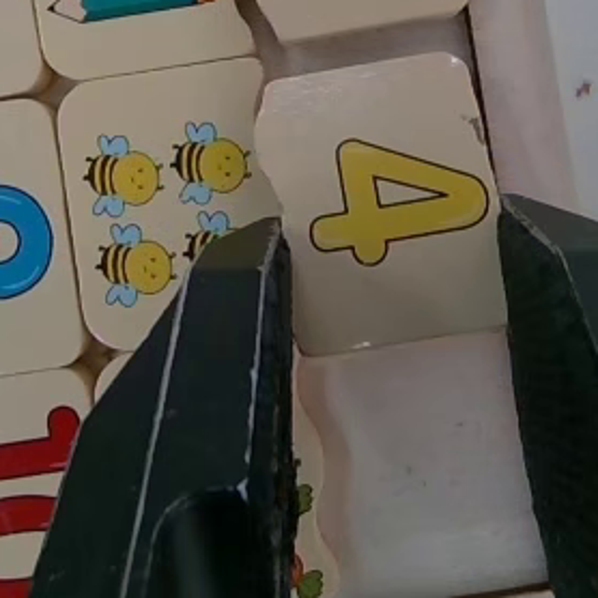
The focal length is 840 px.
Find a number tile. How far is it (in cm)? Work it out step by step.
Pixel: (373, 149)
Endpoints: (359, 68), (404, 339)
Apparent size = sqrt((404 - 359)^2 + (339 - 68)^2) = 275 px
True size ≈ 3.3 cm
Depth = focal length * true size / apparent size = 840 * 3.3 / 275 = 10.1 cm
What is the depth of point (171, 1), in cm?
10.7
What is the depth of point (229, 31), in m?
0.107
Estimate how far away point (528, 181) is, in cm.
10.9
